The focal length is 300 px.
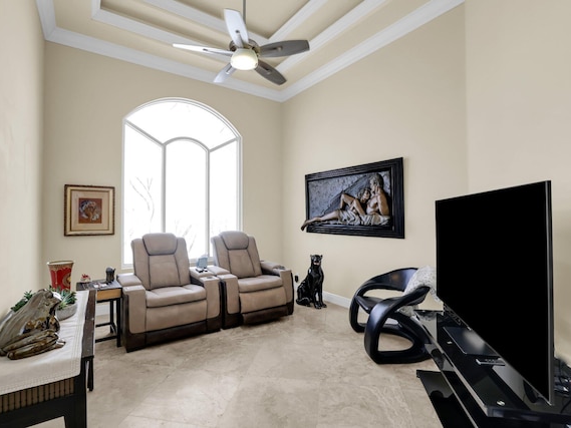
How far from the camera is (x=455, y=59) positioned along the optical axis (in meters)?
3.17

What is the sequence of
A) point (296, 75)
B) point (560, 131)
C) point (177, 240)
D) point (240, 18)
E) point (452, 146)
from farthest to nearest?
point (296, 75) > point (177, 240) > point (452, 146) > point (240, 18) > point (560, 131)

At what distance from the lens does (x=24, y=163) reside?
2599 millimetres

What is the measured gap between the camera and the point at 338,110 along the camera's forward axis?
4527 mm

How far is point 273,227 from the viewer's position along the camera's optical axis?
5.53 meters

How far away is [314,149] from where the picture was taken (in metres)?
4.95

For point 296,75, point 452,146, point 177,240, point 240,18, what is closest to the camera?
point 240,18

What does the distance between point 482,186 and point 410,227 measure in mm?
1283

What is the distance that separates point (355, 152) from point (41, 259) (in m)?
4.18

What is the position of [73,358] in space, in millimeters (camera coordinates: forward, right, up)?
(1445, -1023, -697)

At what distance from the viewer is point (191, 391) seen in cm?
227

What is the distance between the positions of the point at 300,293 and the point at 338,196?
5.02ft

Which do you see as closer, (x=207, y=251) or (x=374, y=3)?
(x=374, y=3)

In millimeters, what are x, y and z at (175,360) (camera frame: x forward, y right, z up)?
(2759, -1012, -1342)

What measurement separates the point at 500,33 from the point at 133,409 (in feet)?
11.8

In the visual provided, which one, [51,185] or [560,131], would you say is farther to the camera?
[51,185]

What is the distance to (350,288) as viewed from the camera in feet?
14.1

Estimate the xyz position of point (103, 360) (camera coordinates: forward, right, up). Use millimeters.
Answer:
(2751, -1667, -1343)

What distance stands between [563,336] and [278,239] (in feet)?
13.9

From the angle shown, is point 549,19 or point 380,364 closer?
point 549,19

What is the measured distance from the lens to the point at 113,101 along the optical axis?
4.08 meters

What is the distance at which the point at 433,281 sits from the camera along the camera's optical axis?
281 centimetres

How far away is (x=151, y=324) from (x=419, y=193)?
3.19m
